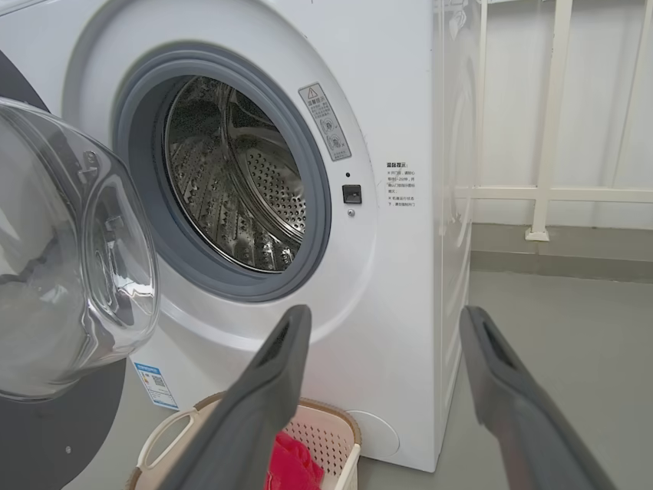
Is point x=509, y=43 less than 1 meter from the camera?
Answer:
No
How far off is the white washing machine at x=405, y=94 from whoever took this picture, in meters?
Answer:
I'd estimate 0.378 meters.
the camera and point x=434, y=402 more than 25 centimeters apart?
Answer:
Yes
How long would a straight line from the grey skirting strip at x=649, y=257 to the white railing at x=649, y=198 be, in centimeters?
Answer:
Just about 20.0 centimeters.
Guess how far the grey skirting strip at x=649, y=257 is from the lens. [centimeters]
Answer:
103.5 centimeters or so.
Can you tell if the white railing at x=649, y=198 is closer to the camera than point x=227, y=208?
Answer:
No
